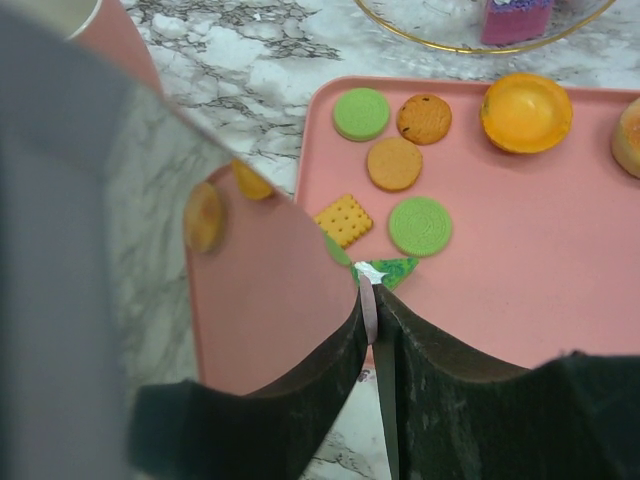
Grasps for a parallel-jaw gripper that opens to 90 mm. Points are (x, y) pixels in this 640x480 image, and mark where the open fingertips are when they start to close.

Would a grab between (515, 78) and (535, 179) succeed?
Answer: Yes

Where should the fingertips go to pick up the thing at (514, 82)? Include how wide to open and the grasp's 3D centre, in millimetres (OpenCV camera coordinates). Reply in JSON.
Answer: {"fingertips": [[466, 101], [567, 155]], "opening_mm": 85, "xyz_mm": [146, -87, 294]}

